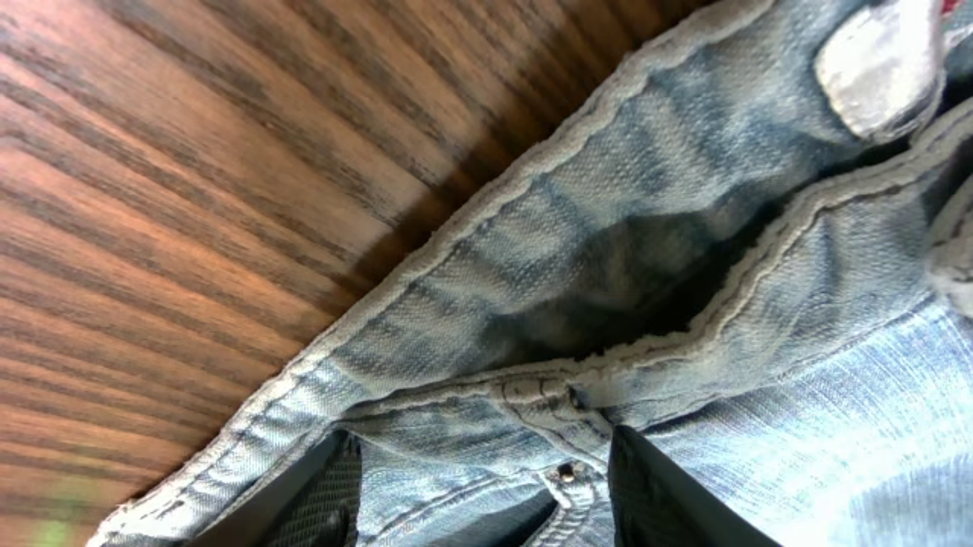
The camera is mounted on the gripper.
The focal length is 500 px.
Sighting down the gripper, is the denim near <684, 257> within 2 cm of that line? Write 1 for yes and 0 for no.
0
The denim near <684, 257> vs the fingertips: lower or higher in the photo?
higher
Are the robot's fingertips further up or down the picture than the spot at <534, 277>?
down
